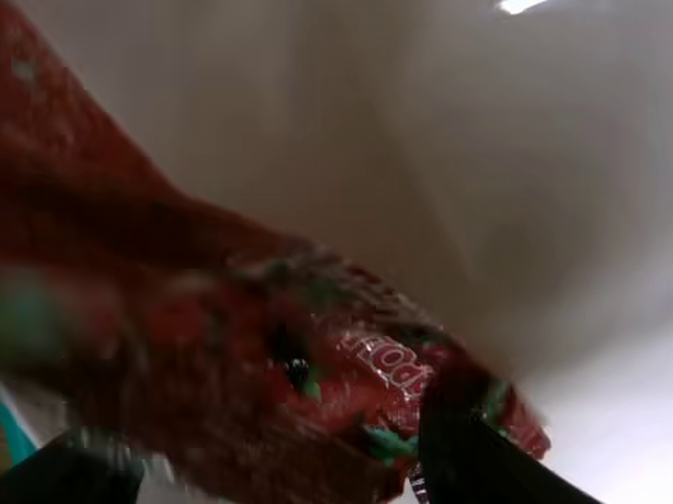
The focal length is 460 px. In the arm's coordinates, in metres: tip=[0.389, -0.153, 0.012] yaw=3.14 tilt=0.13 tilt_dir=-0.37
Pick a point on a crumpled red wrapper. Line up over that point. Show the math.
Crumpled red wrapper: at (300, 349)
Going straight down, the gripper lands at: (282, 414)
Error right in the picture ≈ 0.004 m
Error up in the picture ≈ 0.017 m
Picture right, in the arm's axes = (cos(yaw), sin(yaw)) = (cos(3.14), sin(3.14)) = (-1.000, 0.002)
Picture up, in the arm's axes = (-sin(yaw), cos(yaw)) = (-0.002, -1.000)
Move = error right × picture right + error up × picture up = 0.004 × (-1.000, 0.002) + 0.017 × (-0.002, -1.000) = (-0.004, -0.017) m
New position = tip + move = (0.389, -0.153) + (-0.004, -0.017) = (0.385, -0.170) m
Length of the move = √((-0.004)² + (-0.017)²) = 0.017 m
Lined up before the move (within 0.02 m)? 0.017 < 0.02, so yes
